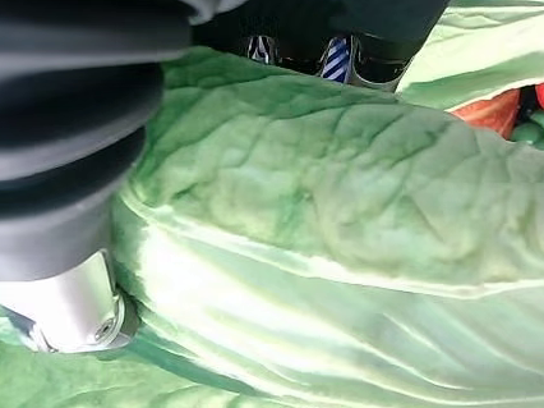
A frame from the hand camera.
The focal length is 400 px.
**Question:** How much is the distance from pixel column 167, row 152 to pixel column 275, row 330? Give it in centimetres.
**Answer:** Around 4.4 cm

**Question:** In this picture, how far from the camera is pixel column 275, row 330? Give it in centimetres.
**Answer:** Around 8.7 cm

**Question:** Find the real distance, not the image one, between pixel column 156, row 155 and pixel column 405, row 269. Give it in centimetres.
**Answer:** Around 5.3 cm

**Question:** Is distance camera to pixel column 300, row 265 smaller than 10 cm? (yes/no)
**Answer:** Yes

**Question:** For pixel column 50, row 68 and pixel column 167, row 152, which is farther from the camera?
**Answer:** Pixel column 167, row 152

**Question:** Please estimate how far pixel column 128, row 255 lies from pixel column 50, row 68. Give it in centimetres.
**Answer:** Around 5.2 cm

